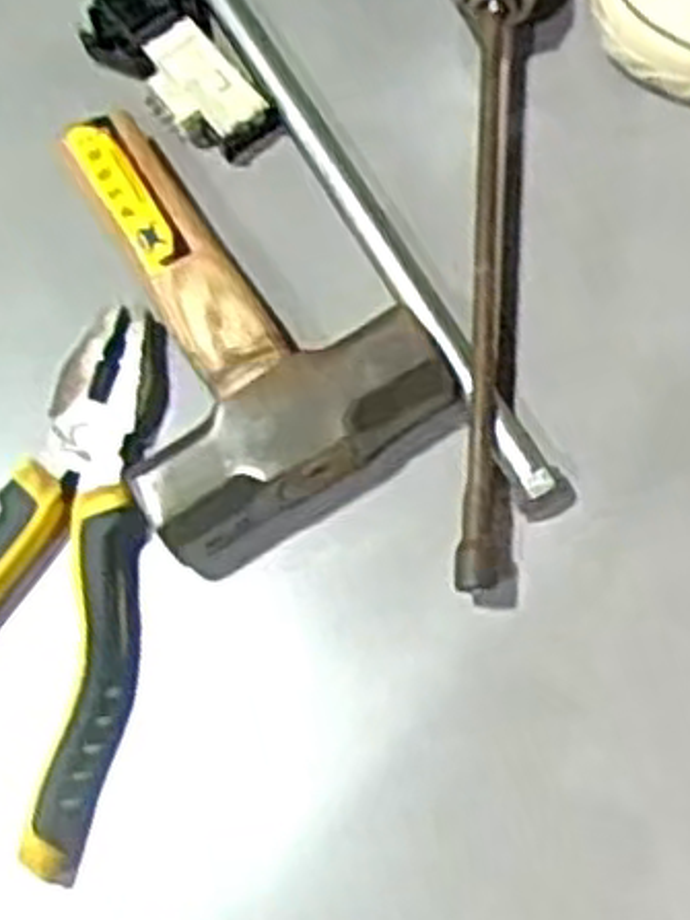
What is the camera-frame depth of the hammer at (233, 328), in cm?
48.8
